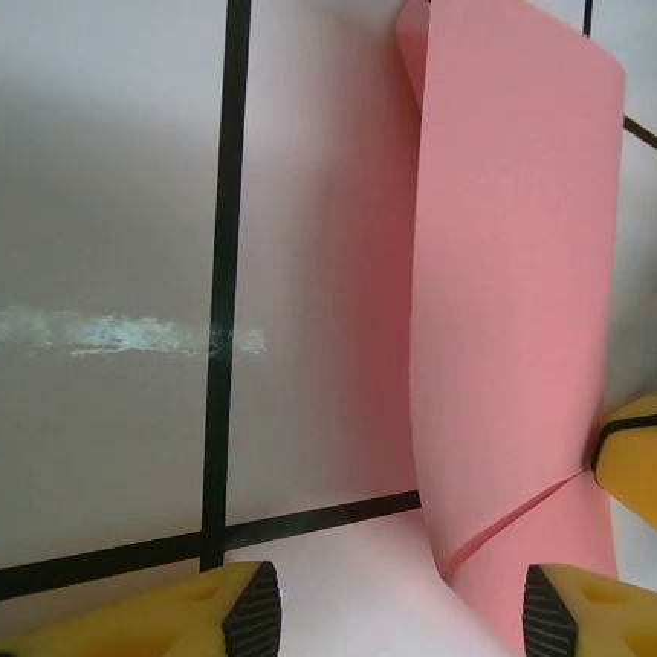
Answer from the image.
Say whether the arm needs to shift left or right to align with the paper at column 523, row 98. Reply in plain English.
For the paper at column 523, row 98, it's right.
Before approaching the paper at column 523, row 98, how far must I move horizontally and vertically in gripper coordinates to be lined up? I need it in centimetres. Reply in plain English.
It's 2.5 centimeters right and 6.7 centimeters up in the gripper's frame.
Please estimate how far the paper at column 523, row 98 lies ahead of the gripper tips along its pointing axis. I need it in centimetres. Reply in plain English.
Roughly 6.7 centimeters.
